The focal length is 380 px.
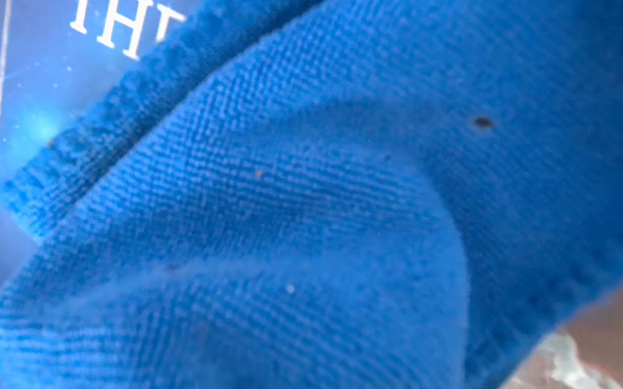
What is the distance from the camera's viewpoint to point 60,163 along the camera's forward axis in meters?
0.079

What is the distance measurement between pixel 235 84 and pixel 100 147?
0.112 ft

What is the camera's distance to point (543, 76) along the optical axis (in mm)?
72

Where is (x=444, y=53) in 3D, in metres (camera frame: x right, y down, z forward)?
(0.023, -0.024, 0.070)

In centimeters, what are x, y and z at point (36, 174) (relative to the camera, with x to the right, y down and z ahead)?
(-6.1, -0.4, 7.9)

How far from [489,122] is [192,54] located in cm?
5.9

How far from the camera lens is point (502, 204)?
0.079m

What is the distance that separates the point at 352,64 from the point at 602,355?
76mm

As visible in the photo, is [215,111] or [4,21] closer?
[215,111]

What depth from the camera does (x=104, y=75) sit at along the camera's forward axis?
0.296 ft

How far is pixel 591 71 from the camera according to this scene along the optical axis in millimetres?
72

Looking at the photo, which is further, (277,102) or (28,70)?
(28,70)

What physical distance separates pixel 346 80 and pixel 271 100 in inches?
0.57

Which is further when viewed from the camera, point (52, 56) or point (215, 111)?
point (52, 56)

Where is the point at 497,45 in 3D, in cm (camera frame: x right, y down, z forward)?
(3.2, -2.5, 7.0)

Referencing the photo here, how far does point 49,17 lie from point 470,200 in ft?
0.353

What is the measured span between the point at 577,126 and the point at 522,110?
0.010m

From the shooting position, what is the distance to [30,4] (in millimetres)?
90

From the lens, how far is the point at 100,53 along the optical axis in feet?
0.292

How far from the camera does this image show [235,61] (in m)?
0.072

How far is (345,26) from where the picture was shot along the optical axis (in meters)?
0.069
